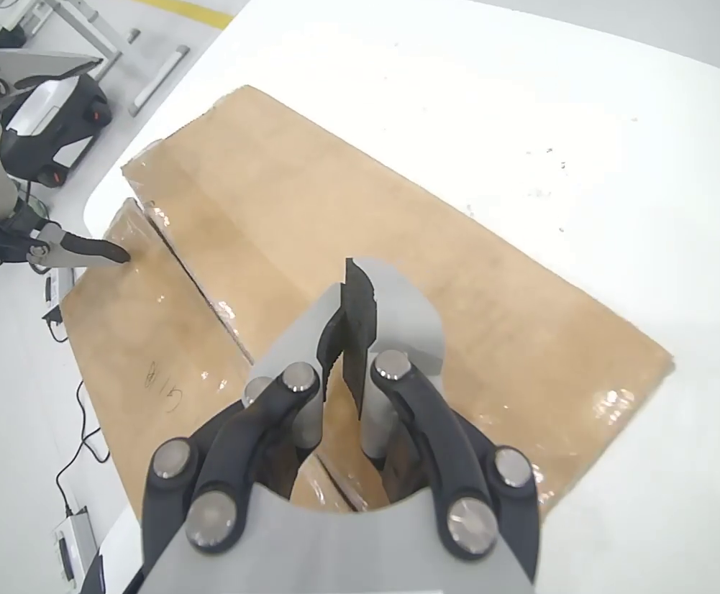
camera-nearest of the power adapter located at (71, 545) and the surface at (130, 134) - The power adapter located at (71, 545)
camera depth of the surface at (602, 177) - 30 centimetres
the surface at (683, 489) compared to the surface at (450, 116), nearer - The surface at (683, 489)
